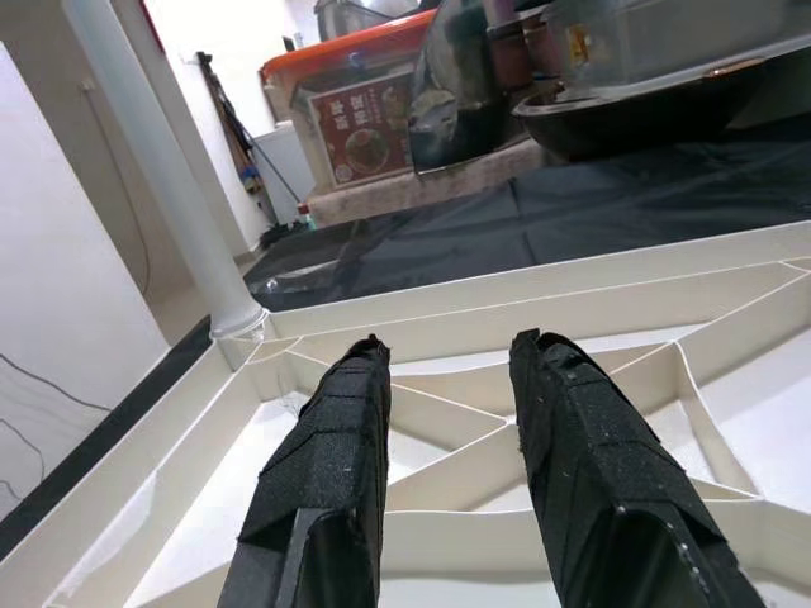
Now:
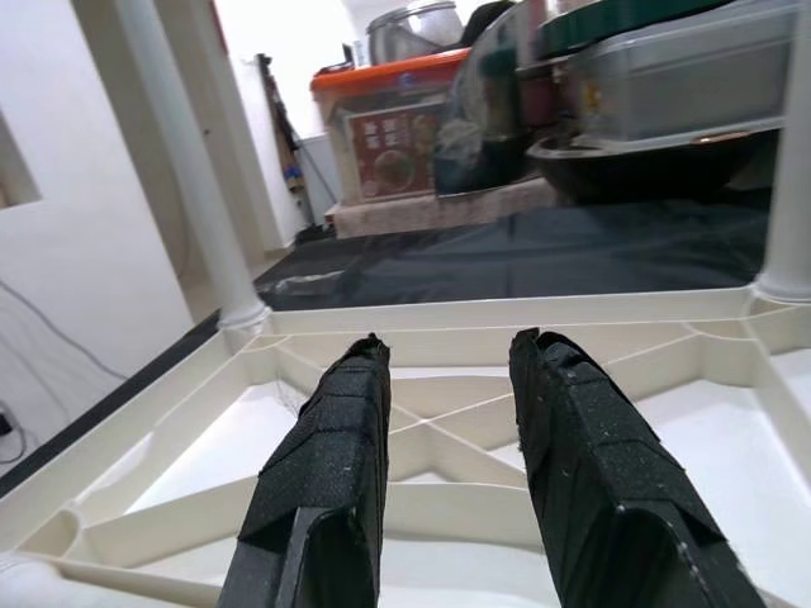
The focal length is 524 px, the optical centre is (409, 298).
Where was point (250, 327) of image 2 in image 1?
[249, 333]
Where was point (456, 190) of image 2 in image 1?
[436, 165]
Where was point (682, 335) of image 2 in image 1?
[786, 276]
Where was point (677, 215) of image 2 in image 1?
[691, 158]
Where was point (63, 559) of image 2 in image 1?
out of view
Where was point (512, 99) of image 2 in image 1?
[484, 61]
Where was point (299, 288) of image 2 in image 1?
[292, 284]
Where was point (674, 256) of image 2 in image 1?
[707, 199]
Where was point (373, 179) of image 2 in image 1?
[345, 162]
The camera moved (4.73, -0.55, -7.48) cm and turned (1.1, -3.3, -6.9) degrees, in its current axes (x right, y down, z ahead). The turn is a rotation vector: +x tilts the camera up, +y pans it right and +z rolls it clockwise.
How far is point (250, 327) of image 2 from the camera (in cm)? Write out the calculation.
In image 1: (249, 333)
Lens distortion: small
With the camera's turn undone = (249, 333) rotated by (-1.1, 3.3, 6.9) degrees = (278, 325)
Shift in x = 278 - 250 = 28 px
Pixels from centre = 278 - 409 = -131 px
Depth = (focal length × move right - pixels from centre × move ahead) / shift = (524 × 4.73 - (-131) × (-7.48)) / 28 = (2478.52 - 979.88) / 28 = 1498.64 / 28 = 53.5 cm
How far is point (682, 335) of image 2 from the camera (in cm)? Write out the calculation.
In image 1: (786, 276)
Lens distortion: small
With the camera's turn undone = (786, 276) rotated by (-1.1, 3.3, 6.9) degrees = (833, 335)
Shift in x = 833 - 682 = 151 px
Pixels from centre = 833 - 409 = 424 px
Depth = (focal length × move right - pixels from centre × move ahead) / shift = (524 × 4.73 - 424 × (-7.48)) / 151 = (2478.52 - (-3171.52)) / 151 = 5650.04 / 151 = 37.4 cm
